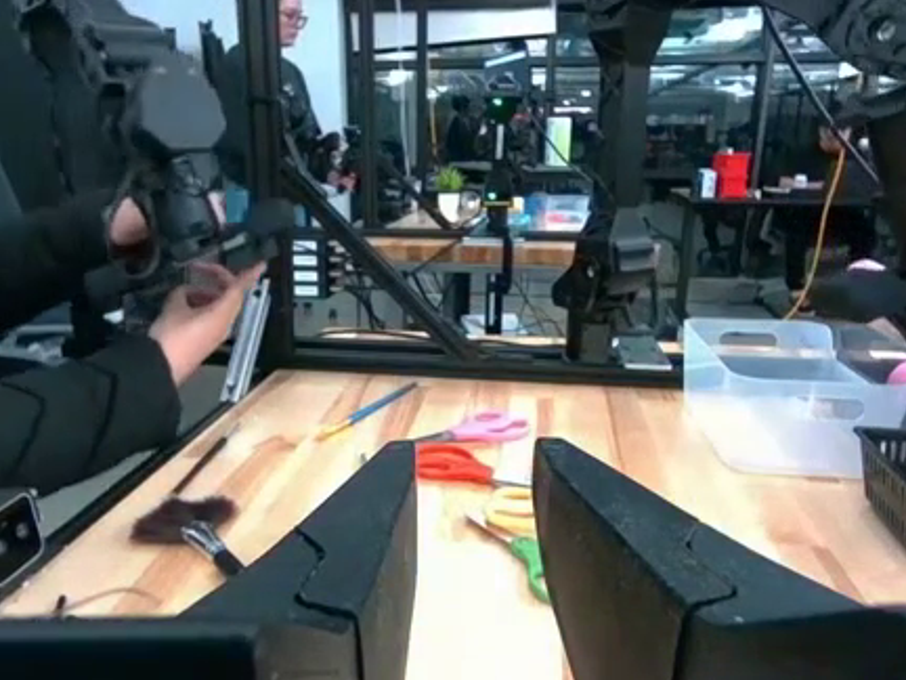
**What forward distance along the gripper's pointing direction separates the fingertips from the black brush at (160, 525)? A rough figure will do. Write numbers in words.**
Three hundred two millimetres

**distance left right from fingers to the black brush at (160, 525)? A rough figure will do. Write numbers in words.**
Left one hundred ninety-one millimetres

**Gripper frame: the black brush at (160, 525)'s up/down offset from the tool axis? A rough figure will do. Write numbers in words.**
Down two hundred twelve millimetres

